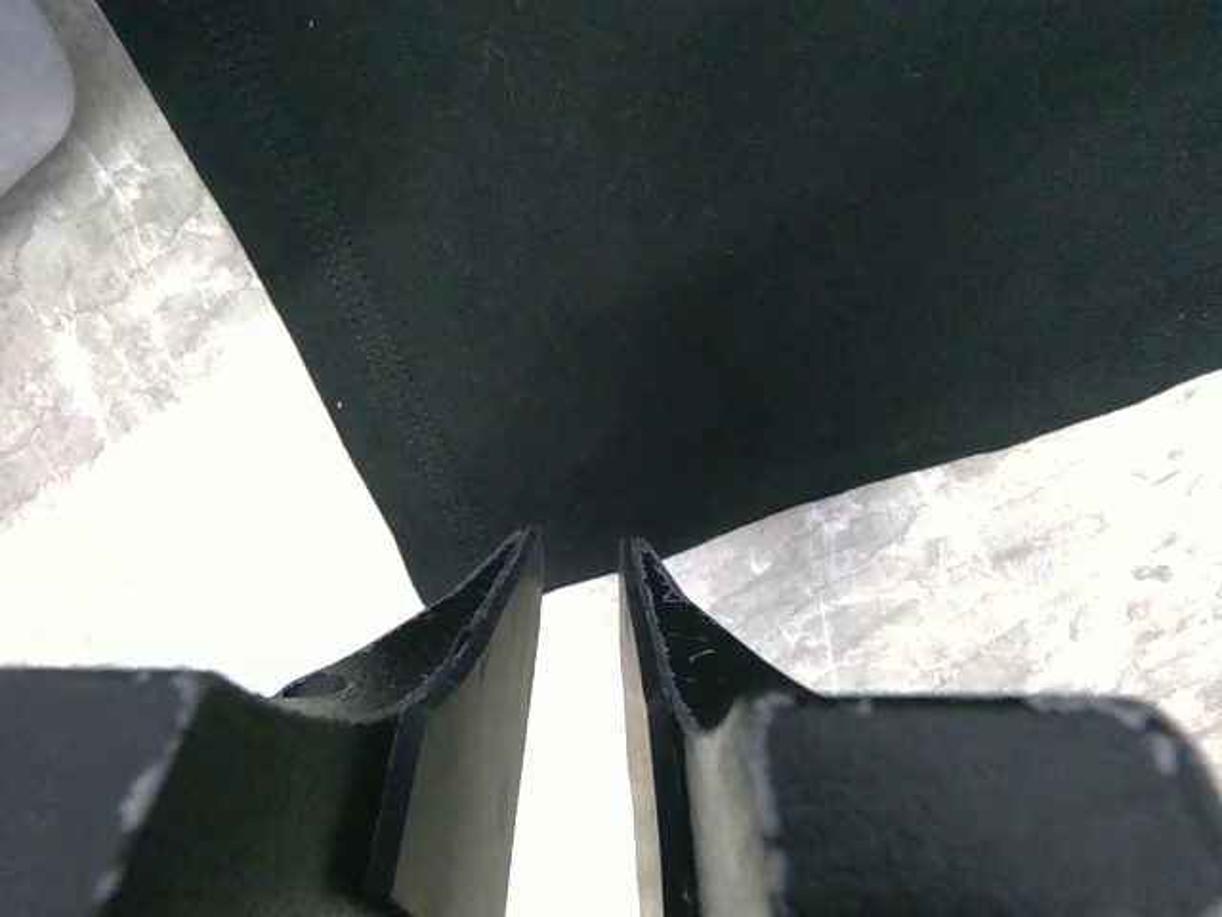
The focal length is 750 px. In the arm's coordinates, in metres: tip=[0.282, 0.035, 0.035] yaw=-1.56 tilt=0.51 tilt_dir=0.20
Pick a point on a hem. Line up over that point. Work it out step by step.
Hem: pixel (398, 367)
Going straight down, the gripper lands at: (595, 498)
Error right in the image ≈ -0.044 m
Error up in the image ≈ 0.029 m
Image right, in the arm's axes = (cos(yaw), sin(yaw)) = (cos(-1.56), sin(-1.56)) = (0.011, -1.000)
Image up, in the arm's axes = (-sin(yaw), cos(yaw)) = (1.000, 0.011)
Move = error right · image right + error up · image up = -0.044 · (0.011, -1.000) + 0.029 · (1.000, 0.011) = (0.029, 0.044) m
Goal = tip + move = (0.282, 0.035) + (0.029, 0.044) = (0.311, 0.079) m
Length of the move = √(0.029² + 0.044²) = 0.053 m
Lined up before moving (within 0.02 m)? 0.053 ≥ 0.02, so no
